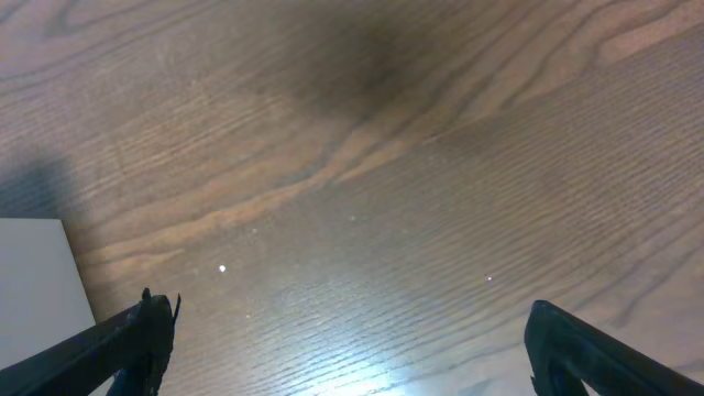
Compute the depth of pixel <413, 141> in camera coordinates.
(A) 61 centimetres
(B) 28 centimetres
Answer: (B) 28 centimetres
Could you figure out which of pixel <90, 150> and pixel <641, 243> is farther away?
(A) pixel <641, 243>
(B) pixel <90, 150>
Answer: (B) pixel <90, 150>
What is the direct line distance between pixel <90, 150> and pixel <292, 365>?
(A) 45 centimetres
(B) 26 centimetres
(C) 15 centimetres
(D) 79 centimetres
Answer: (B) 26 centimetres
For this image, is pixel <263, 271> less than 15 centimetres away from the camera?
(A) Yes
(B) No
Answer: (B) No
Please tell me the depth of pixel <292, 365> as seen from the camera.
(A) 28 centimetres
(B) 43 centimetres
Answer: (A) 28 centimetres
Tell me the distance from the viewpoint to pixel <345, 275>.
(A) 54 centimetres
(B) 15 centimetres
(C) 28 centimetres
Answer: (C) 28 centimetres
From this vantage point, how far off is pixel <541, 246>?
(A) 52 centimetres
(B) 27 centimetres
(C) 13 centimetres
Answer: (B) 27 centimetres
